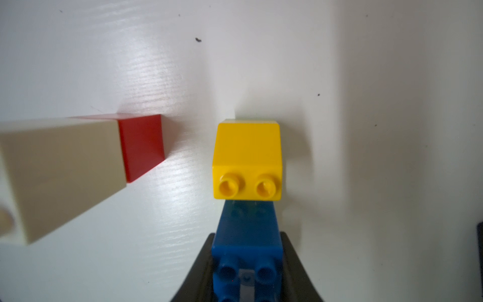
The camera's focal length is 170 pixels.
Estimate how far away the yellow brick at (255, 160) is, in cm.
7.6
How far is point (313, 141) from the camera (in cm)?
12.1
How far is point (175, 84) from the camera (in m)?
0.110
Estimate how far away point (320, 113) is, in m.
0.116
